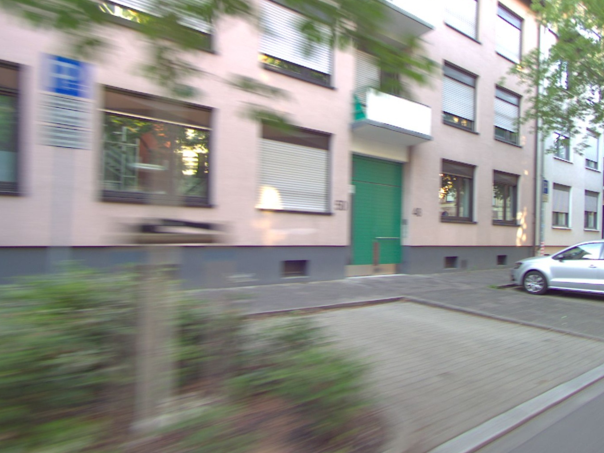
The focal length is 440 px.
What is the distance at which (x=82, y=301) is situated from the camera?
394 cm

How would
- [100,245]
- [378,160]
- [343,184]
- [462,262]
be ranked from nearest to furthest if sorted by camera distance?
[100,245] < [343,184] < [378,160] < [462,262]

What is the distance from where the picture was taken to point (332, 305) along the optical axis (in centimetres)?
803

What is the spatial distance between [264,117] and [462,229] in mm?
12174

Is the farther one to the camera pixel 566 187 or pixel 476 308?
pixel 566 187

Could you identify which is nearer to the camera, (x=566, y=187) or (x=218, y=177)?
(x=218, y=177)

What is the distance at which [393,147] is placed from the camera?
1261 centimetres

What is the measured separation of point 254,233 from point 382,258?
4469 mm

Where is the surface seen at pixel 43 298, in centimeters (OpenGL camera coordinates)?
(-212, -57, -376)

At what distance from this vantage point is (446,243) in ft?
45.7

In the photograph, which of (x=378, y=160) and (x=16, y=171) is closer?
(x=16, y=171)

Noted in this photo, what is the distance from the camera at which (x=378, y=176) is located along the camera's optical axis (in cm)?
1243

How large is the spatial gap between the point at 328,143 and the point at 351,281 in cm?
335

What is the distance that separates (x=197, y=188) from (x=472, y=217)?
32.0 feet

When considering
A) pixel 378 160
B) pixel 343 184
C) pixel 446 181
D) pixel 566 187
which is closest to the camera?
pixel 343 184

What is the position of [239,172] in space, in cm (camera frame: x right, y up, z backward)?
(-131, 108, -943)

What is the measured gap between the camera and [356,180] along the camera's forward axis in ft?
39.2

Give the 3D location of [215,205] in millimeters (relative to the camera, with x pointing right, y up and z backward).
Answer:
(-1714, 409, -8999)

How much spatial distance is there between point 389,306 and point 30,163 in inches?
254

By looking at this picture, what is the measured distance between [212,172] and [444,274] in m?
7.72

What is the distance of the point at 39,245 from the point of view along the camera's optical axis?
7336mm

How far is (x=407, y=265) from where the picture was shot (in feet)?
42.5

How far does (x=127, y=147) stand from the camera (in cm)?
1360
